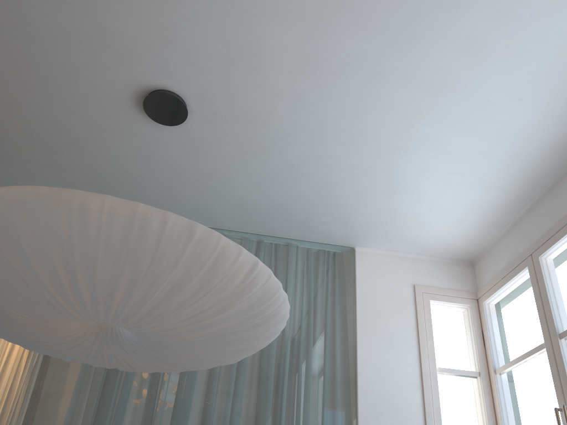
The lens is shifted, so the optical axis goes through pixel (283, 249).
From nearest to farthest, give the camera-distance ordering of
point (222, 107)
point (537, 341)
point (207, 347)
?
point (207, 347) < point (222, 107) < point (537, 341)

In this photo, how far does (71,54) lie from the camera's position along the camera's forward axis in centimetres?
241

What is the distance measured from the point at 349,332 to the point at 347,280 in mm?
401

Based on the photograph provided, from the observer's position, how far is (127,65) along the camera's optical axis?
2441 millimetres

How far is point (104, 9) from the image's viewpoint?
2.19 meters

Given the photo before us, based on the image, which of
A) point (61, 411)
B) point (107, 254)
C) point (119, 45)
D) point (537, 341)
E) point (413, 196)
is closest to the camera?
point (107, 254)

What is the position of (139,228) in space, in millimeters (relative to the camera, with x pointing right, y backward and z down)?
(-428, -1454, -62)

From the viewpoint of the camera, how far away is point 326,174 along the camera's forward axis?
10.0 ft

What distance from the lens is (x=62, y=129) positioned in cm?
286

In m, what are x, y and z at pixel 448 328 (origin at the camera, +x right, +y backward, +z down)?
(10.19, -30.17, 4.88)

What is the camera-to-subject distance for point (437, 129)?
2.67 meters

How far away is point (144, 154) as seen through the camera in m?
3.00

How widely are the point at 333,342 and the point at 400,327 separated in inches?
20.5

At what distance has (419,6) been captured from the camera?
2083 mm

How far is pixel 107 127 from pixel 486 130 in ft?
6.96

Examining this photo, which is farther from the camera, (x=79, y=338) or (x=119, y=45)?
(x=119, y=45)

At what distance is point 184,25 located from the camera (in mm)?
2231

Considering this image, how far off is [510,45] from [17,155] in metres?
2.85

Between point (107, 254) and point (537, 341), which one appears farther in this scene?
point (537, 341)

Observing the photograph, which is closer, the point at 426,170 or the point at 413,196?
the point at 426,170

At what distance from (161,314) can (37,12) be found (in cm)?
156

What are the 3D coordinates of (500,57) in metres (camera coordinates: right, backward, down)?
(1.00, -2.27, -0.89)

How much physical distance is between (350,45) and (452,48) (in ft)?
1.53
